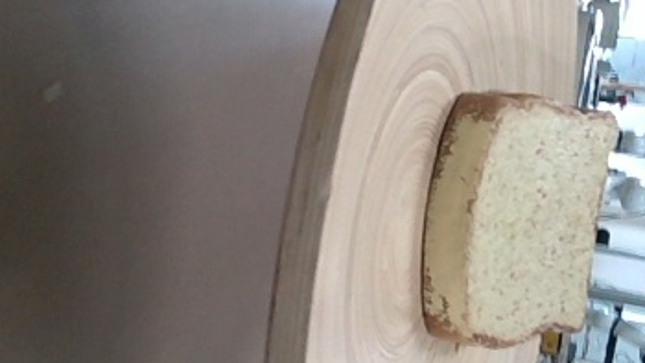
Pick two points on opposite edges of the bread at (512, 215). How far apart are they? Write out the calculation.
True size ≈ 8.7 cm
Opposite edges: (489, 345), (535, 97)
Size in pixels = √((535 − 489)² + (345 − 97)²) = 252 px
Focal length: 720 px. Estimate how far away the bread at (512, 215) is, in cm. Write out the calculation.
Distance = focal length × true size / size in pixels = 720 × 8.7 / 252 = 24.9 cm
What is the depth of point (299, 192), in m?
0.12
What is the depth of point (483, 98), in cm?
23.3
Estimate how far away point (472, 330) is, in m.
0.24
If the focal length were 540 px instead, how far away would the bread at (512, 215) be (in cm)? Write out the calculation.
Distance = focal length × true size / size in pixels = 540 × 8.7 / 252 = 18.6 cm
